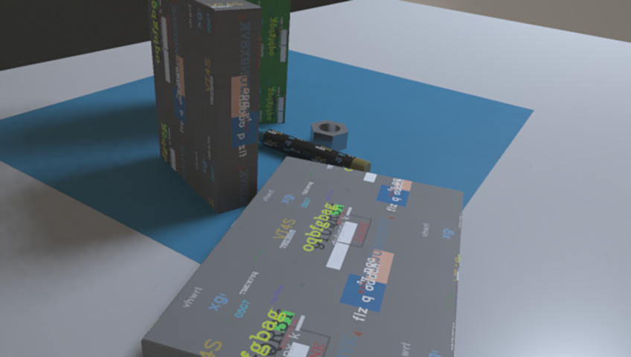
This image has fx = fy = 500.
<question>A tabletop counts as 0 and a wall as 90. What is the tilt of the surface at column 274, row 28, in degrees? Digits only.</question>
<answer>90</answer>
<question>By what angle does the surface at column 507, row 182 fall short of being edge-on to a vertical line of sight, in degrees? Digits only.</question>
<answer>90</answer>
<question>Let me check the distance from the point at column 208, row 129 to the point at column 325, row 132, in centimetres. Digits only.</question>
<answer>14.7</answer>
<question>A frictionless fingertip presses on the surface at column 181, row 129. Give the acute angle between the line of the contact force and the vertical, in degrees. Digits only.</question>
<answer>90</answer>
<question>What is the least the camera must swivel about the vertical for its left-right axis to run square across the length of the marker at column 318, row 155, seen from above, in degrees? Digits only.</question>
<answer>61</answer>
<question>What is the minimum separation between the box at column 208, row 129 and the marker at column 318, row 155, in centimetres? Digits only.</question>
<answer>4.7</answer>
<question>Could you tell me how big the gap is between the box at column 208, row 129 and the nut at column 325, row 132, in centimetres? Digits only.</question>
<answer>9.3</answer>
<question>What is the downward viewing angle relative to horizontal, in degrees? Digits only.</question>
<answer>29</answer>
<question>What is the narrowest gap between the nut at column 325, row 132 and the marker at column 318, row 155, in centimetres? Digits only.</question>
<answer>1.4</answer>
